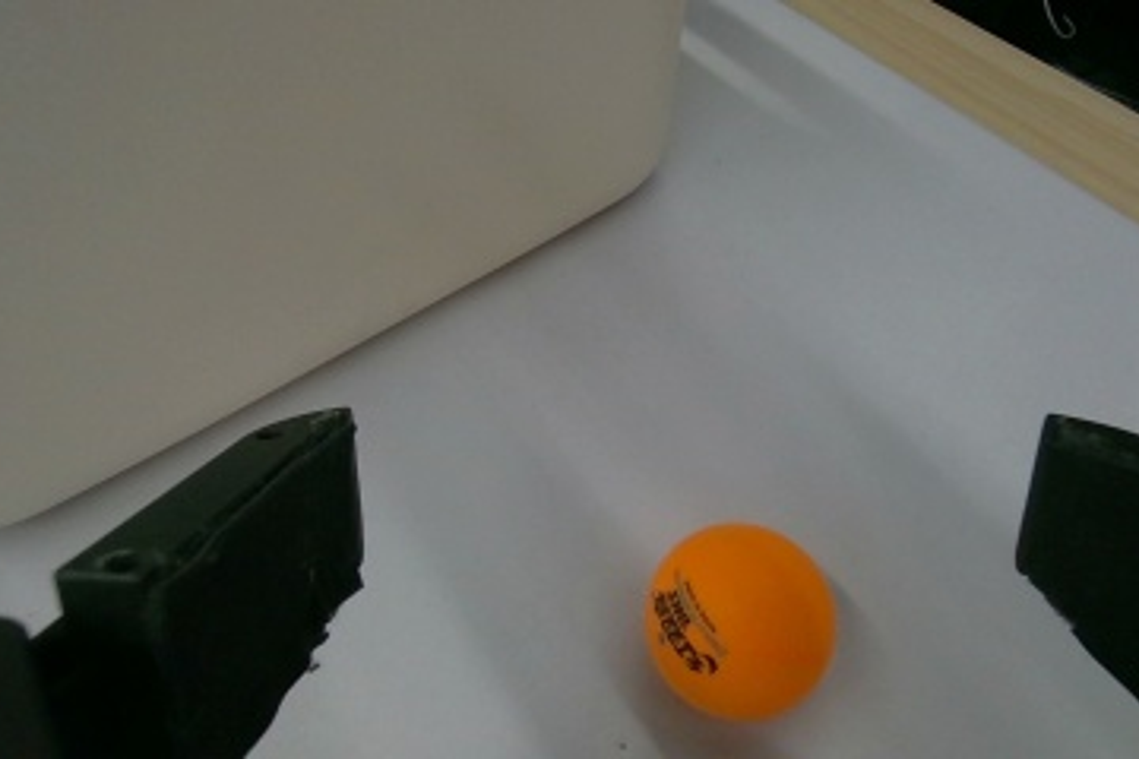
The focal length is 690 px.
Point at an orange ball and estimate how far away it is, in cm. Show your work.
Position in the image: (738, 618)
Edges: (740, 526), (740, 719)
Apparent span = 719 - 526 = 193 px
Real span ~ 3.8 cm
Distance = focal length * real span / apparent span = 690 * 3.8 / 193 = 13.6 cm
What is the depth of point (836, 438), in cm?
19.6
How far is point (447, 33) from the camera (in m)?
0.142
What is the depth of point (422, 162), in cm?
16.5
